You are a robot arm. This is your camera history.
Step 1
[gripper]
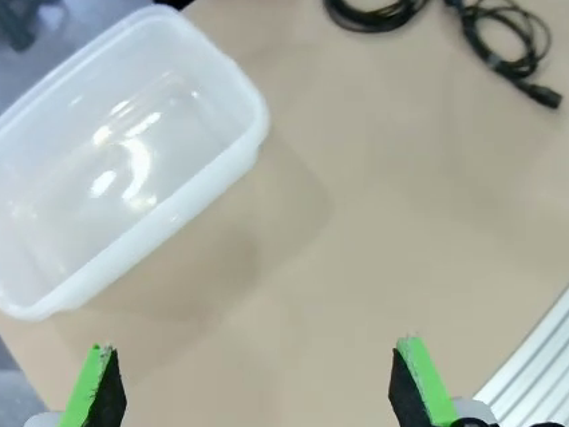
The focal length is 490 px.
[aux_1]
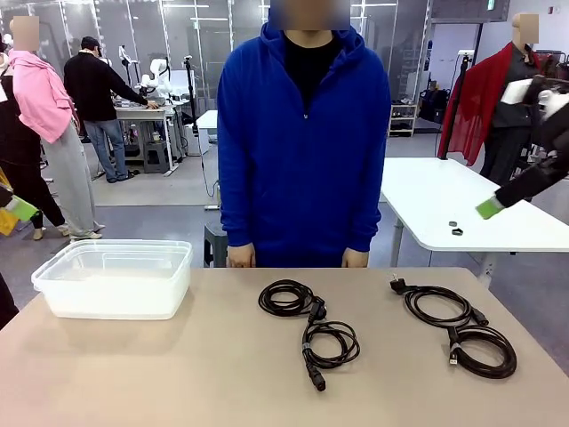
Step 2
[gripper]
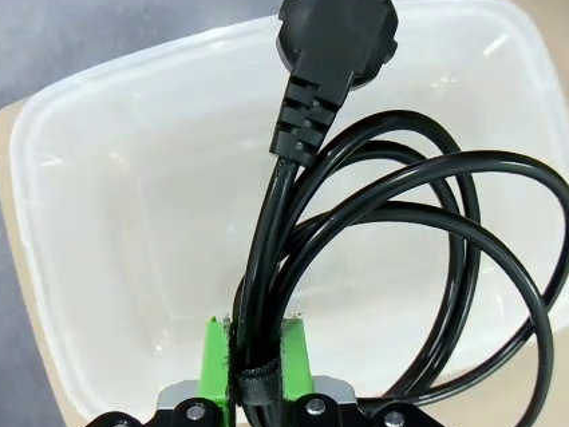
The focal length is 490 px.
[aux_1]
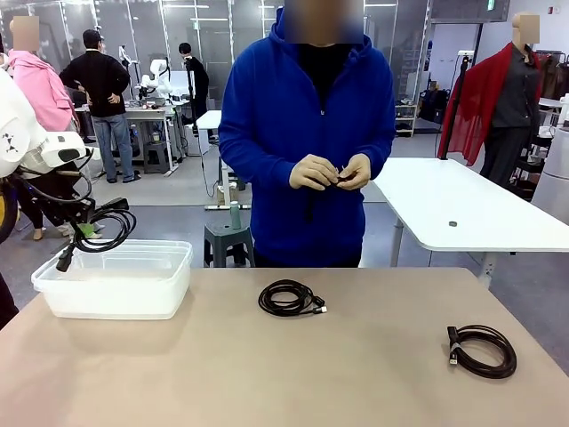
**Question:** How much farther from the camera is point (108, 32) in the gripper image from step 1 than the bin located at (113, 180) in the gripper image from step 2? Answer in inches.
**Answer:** 6.0 inches

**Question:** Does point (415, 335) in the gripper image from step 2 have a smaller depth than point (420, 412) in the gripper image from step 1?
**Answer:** Nope

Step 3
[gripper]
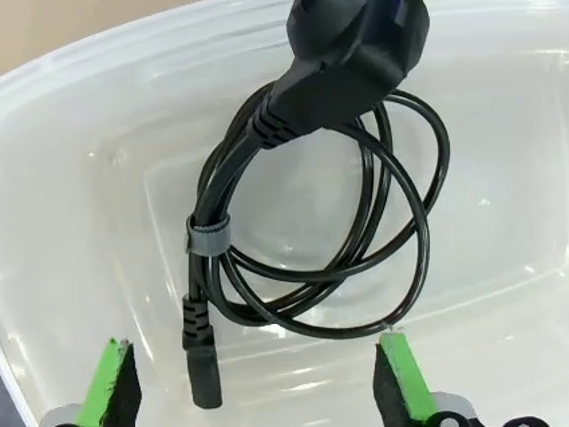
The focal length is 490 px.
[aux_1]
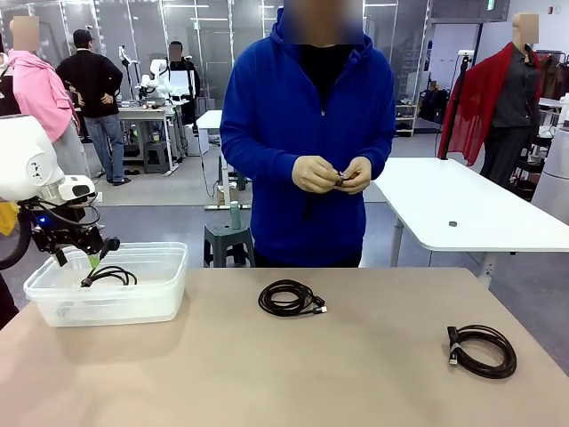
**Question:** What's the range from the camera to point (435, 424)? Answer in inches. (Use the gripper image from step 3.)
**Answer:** ~3.9 inches

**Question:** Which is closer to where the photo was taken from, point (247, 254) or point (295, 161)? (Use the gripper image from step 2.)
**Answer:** Point (295, 161)

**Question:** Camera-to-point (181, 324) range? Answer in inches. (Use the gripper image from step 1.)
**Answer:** ~20.1 inches

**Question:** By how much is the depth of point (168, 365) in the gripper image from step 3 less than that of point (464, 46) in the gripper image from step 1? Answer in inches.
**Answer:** 13.1 inches

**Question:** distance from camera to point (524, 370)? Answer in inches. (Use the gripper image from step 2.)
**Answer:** ~14.7 inches

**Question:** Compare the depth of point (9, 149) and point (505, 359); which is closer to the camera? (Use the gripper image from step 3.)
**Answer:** Point (9, 149)

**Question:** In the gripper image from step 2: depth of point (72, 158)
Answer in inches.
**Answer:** ~10.9 inches

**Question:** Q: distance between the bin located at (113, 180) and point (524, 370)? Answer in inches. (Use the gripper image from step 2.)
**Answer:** ~14.7 inches

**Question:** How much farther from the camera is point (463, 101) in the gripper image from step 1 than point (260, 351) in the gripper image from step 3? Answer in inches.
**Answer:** 11.8 inches

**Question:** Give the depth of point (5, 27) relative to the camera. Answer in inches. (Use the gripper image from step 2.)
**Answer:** ~49.0 inches

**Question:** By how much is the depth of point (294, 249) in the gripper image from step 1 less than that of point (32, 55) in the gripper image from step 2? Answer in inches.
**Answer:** 28.2 inches

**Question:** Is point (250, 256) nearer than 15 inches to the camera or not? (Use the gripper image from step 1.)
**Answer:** Nope

